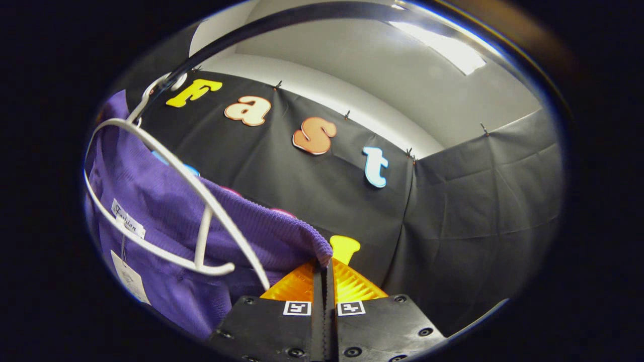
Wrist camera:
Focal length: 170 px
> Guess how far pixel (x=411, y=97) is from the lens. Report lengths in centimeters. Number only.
139.9
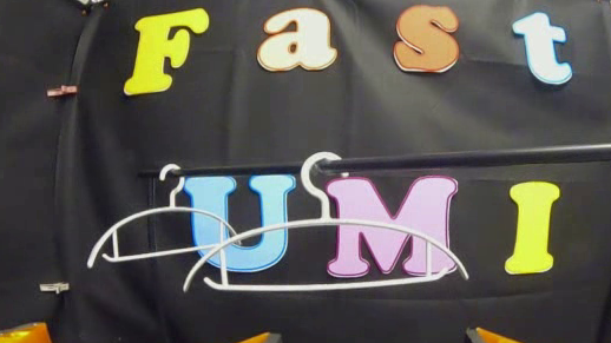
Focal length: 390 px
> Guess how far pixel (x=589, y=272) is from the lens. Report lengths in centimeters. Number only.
89.8
